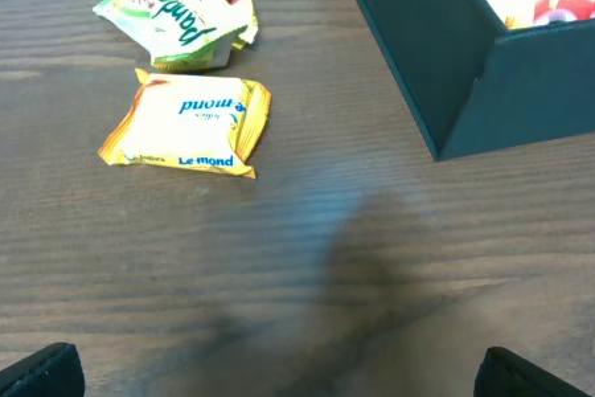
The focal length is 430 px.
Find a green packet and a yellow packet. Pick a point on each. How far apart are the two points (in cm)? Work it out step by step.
Green packet: at (183, 24), depth ≈ 23.8 cm
Yellow packet: at (191, 125), depth ≈ 21.7 cm
Gap across the image ≈ 6.1 cm
Depth gap = 23.8 - 21.7 = 2.1 cm
Straight-line distance = √(gap across the image² + depth gap²) = √(6.1² + 2.1²) = 6.5 cm
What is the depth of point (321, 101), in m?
0.26
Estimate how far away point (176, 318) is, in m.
0.19
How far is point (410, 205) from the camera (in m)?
0.22
